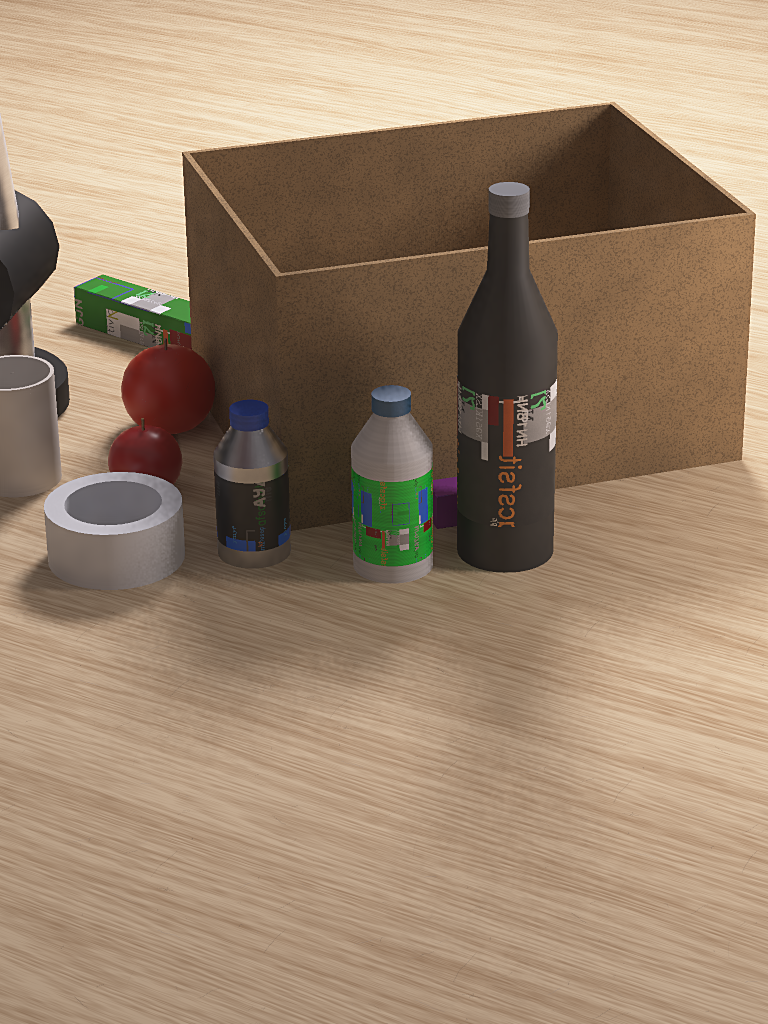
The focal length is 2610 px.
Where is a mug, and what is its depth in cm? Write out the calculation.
Position in the image: (28, 427)
Edges: (30, 495), (31, 356)
Span in the image = √((31 - 30)² + (495 - 356)²) = 139 px
Physical span ≈ 11.6 cm
Distance = focal length × physical span / span in the image = 2610 × 11.6 / 139 = 217.8 cm
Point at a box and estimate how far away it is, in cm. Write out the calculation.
Position in the image: (132, 312)
Edges: (126, 339), (142, 287)
Span in the image = √((142 - 126)² + (339 - 287)²) = 54 px
Physical span ≈ 5.1 cm
Distance = focal length × physical span / span in the image = 2610 × 5.1 / 54 = 246.5 cm
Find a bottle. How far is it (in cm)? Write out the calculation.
Position in the image: (506, 403)
Edges: (507, 182), (507, 572)
Span in the image = 572 - 182 = 390 px
Physical span ≈ 30.6 cm
Distance = focal length × physical span / span in the image = 2610 × 30.6 / 390 = 204.8 cm
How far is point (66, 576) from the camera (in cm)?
201.7
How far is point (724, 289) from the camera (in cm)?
211.7
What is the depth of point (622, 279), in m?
2.08
